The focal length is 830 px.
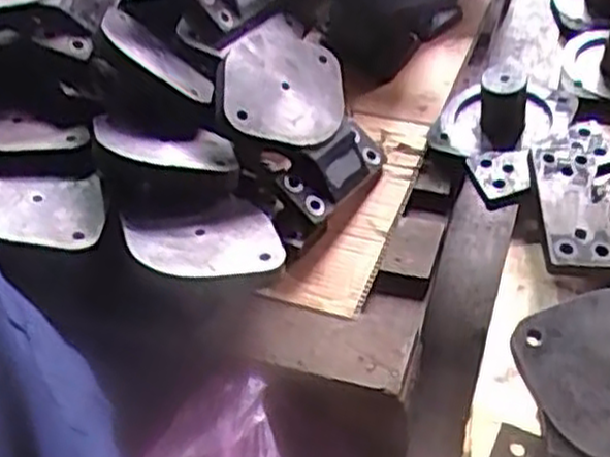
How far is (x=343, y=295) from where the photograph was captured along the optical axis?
77.5 centimetres

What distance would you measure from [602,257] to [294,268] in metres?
0.278

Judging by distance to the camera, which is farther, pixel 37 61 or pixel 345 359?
pixel 37 61

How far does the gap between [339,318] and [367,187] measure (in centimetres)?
13.8

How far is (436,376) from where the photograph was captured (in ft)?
2.709

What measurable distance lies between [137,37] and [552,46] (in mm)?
439

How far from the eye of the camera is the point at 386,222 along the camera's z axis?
2.656 ft

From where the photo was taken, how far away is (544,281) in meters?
0.713

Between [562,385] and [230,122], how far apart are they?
1.221 feet

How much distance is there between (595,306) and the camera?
0.593 m

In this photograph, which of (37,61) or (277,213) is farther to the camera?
(37,61)

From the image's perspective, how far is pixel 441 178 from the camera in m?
0.810

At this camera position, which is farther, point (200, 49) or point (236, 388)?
point (200, 49)

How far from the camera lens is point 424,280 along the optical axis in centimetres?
77.2

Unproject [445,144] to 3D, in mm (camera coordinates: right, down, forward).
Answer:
(139, -83, 818)

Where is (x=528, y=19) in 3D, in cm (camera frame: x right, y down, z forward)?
(25.8, -24.2, 94.5)

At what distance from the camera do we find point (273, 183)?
0.794 metres

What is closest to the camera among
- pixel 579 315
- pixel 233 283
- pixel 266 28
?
pixel 579 315

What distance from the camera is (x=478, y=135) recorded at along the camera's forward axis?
2.672 ft

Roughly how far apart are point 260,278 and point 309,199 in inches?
4.07

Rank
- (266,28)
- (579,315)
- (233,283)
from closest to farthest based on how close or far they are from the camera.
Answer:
1. (579,315)
2. (233,283)
3. (266,28)

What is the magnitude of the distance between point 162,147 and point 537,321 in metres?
0.374

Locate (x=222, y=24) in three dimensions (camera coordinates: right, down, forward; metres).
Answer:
(-0.087, -0.217, 0.878)
